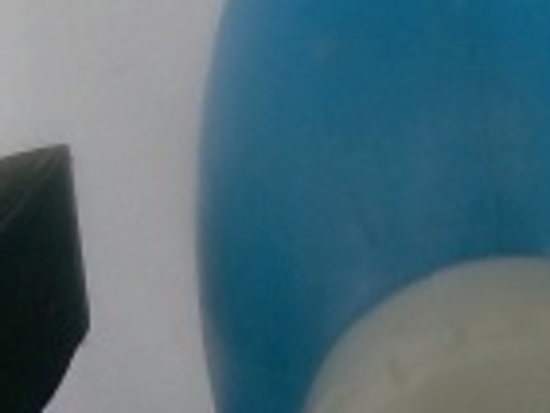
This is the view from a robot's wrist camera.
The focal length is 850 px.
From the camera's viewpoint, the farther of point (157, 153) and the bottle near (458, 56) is point (157, 153).
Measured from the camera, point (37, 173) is 9 centimeters away.
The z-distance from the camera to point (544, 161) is 6 centimeters.
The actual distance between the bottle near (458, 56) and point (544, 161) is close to 1 centimeter.
